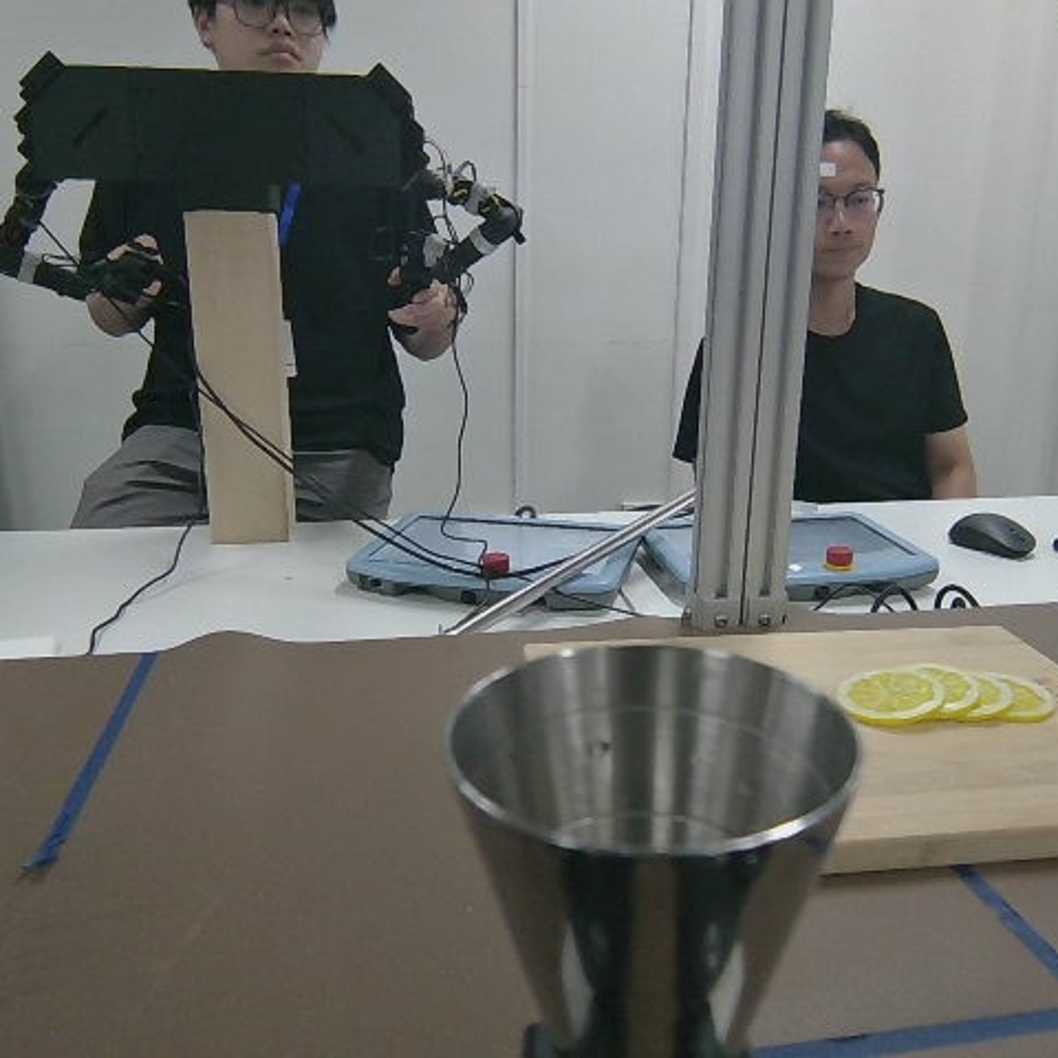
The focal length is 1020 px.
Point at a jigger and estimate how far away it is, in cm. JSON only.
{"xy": [653, 787], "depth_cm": 19.5}
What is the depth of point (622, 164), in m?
2.518
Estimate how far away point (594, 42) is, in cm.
242.6
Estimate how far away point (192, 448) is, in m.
1.513
